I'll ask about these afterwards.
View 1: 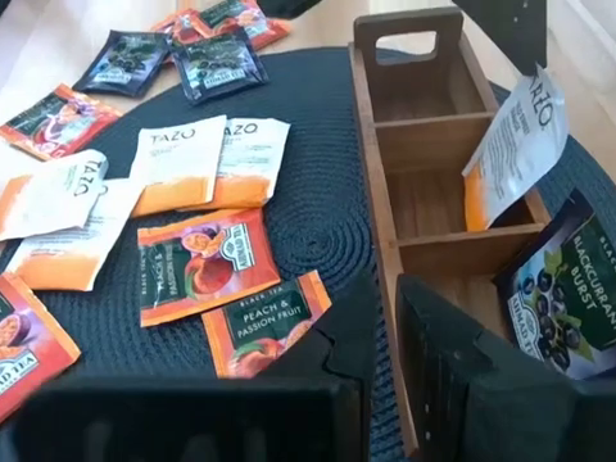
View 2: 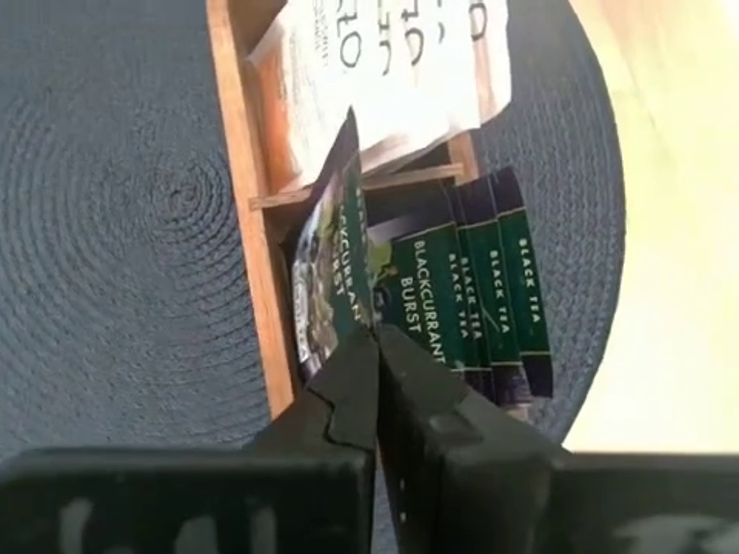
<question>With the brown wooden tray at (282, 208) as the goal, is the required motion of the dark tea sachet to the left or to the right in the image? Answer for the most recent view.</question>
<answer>left</answer>
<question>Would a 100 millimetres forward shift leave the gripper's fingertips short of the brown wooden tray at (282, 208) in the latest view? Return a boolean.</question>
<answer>false</answer>
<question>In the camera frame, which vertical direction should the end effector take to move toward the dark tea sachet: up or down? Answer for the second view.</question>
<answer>up</answer>
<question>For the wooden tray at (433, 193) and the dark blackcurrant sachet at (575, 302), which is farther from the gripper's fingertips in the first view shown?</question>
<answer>the wooden tray</answer>
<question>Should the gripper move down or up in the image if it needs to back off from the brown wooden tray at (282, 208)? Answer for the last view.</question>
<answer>down</answer>
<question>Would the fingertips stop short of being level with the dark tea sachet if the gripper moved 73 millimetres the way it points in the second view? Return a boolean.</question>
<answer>false</answer>
